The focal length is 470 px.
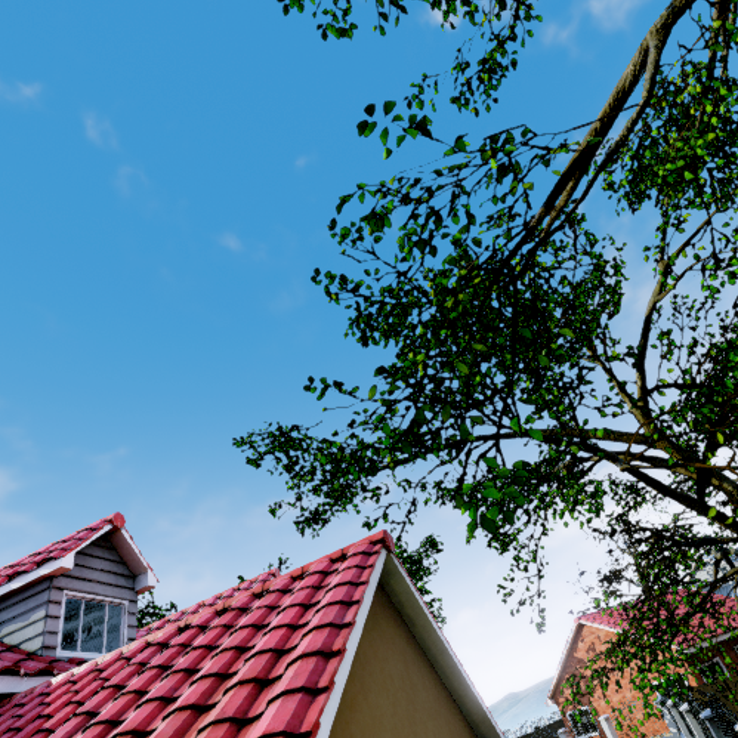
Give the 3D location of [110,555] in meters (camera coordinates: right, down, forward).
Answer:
(-5.27, 3.90, 10.07)

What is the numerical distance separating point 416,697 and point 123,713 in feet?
9.65

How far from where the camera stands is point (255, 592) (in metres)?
5.95

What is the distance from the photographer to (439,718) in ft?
18.0

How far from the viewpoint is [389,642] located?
5.18 metres

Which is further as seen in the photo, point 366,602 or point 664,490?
point 664,490

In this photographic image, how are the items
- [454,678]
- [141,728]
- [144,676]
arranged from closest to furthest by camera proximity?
1. [141,728]
2. [144,676]
3. [454,678]

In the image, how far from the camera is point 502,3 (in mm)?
7907

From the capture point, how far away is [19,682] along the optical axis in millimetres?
6878

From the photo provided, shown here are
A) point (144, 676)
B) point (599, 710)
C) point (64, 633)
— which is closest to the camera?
point (144, 676)

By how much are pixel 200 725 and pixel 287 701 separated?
0.93m

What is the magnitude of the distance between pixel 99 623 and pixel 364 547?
6.80 meters

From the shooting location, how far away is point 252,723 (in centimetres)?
310

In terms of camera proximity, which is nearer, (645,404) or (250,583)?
(645,404)

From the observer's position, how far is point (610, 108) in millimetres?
5115

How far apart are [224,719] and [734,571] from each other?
37.8ft

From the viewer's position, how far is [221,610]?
19.7 feet

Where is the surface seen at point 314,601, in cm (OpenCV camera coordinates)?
(-53, 235, 468)

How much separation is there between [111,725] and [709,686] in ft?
75.6

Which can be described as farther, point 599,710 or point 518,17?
point 599,710

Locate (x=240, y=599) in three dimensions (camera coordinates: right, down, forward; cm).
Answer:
(-157, 290, 589)

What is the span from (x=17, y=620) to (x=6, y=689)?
84.6 inches

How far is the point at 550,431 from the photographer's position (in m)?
12.5
